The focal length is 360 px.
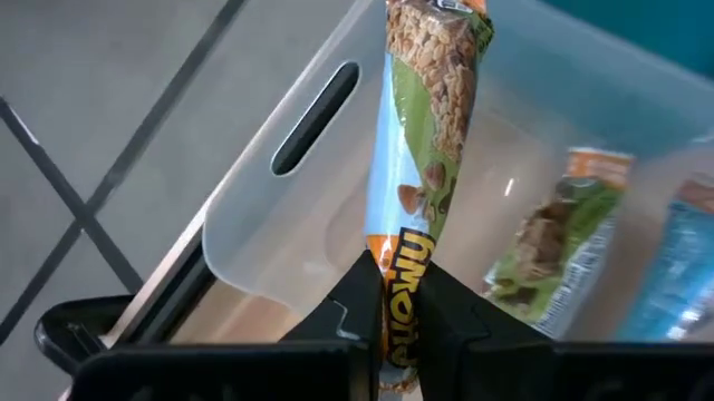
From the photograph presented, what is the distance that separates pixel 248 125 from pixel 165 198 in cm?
43.1

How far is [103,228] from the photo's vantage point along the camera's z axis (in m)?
1.44

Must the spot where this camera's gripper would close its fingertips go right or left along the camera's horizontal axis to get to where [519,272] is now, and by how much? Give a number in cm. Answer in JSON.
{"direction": "right", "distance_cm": 5.8}

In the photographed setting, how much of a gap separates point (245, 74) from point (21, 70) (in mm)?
1317

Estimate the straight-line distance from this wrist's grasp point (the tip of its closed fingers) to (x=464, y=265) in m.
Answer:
0.09

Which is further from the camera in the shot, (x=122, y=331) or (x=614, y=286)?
(x=122, y=331)

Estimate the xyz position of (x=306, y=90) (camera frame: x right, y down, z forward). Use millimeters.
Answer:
(-33, -70, 222)

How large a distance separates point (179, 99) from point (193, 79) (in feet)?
0.32

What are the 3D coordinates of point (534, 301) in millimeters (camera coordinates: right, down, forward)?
(73, 41, 150)

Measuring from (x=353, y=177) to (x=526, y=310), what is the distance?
11.1 cm

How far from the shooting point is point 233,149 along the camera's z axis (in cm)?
128.9

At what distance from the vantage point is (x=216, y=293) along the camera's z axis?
22.8cm

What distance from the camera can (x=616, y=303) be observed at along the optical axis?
0.530ft

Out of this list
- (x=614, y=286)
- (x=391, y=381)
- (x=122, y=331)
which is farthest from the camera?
(x=122, y=331)

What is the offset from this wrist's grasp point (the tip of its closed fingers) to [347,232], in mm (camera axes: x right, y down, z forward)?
(-17, -3, 96)

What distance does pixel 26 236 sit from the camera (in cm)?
158.4

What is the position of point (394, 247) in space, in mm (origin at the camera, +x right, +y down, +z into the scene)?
(8, 11, 89)

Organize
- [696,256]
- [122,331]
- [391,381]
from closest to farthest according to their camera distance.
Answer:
[391,381]
[696,256]
[122,331]

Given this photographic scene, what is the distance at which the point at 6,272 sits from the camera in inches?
62.80

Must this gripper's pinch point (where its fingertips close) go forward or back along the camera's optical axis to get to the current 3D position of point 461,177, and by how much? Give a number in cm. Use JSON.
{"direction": "forward", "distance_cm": 8.1}

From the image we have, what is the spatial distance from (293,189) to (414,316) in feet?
0.50

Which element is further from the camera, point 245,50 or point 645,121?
point 245,50

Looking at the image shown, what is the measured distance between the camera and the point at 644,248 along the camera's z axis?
0.16m

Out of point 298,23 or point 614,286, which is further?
point 298,23

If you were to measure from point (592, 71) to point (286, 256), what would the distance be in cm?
19.0

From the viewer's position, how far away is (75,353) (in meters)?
0.21

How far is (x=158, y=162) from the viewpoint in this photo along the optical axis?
1.39 meters
